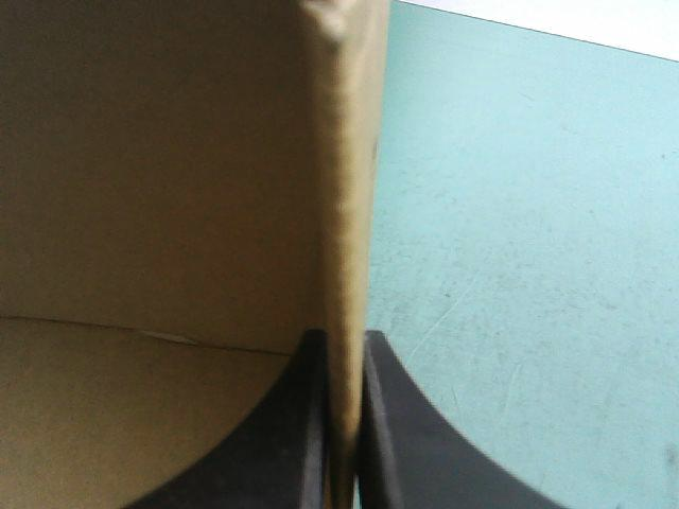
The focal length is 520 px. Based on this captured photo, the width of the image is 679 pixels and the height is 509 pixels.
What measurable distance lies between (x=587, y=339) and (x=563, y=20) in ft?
1.092

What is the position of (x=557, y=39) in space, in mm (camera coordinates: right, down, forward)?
(194, -168, 468)

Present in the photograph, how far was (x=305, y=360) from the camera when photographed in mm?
102

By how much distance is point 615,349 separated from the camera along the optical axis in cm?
26.8

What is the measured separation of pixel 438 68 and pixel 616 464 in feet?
1.008

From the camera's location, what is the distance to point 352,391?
0.287 feet

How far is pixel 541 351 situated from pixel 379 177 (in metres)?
0.142

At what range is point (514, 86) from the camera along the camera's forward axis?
0.416 metres

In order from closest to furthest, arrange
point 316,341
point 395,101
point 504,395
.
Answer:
point 316,341
point 504,395
point 395,101

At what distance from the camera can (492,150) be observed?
36.4cm

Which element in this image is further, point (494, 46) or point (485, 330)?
point (494, 46)

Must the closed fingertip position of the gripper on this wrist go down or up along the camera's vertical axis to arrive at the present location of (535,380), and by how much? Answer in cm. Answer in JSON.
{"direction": "down", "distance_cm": 4.0}

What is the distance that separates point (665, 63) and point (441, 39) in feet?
0.634

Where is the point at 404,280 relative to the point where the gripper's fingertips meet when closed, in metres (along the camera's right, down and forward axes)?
(0.035, -0.004, 0.165)

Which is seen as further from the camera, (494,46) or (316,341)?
(494,46)

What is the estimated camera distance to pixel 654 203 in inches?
13.38

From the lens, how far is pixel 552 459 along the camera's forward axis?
9.07 inches

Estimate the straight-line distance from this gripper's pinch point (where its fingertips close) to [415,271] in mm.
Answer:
174

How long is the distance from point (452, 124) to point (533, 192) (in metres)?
0.079

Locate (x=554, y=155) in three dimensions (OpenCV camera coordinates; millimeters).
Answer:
(149, -51, 364)

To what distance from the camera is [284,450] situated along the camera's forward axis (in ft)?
0.238

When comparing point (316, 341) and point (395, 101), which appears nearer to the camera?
point (316, 341)

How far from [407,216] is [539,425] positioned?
13.4 cm

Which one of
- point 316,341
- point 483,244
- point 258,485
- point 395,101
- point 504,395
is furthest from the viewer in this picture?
point 395,101

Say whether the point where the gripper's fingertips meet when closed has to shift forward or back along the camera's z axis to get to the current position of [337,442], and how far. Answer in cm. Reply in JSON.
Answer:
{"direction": "back", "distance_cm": 3.2}

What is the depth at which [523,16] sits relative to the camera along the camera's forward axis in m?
0.485

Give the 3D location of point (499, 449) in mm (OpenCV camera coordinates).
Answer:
(71, 96, 232)
